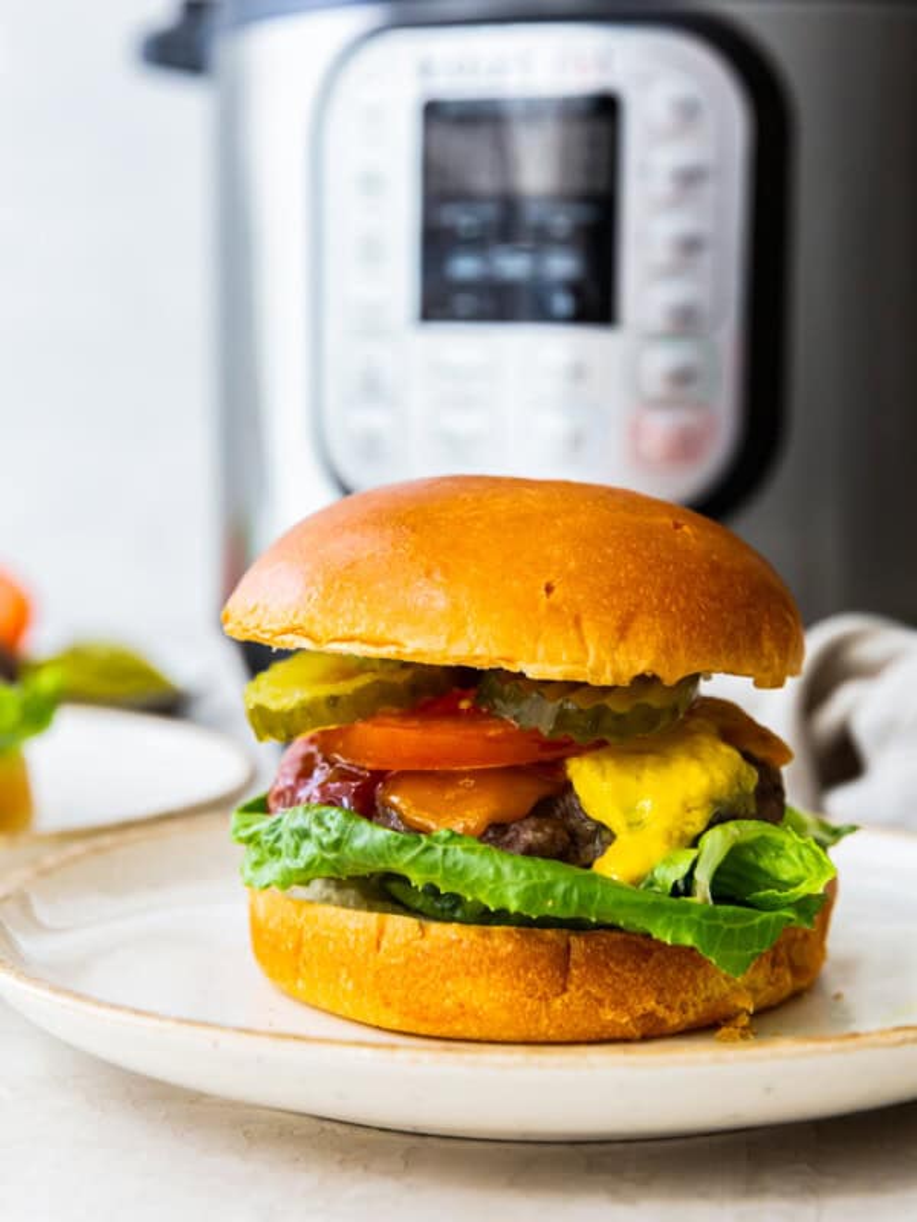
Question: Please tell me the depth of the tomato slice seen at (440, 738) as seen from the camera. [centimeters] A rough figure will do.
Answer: approximately 55 centimetres

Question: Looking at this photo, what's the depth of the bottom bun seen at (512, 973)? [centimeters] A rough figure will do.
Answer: approximately 53 centimetres

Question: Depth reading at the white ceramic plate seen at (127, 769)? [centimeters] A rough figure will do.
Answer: approximately 80 centimetres

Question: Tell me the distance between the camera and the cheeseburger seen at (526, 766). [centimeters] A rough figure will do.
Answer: approximately 56 centimetres

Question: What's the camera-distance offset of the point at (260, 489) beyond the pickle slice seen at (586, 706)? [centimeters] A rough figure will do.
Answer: approximately 37 centimetres

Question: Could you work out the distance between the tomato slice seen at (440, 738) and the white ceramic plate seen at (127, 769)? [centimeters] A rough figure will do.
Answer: approximately 26 centimetres

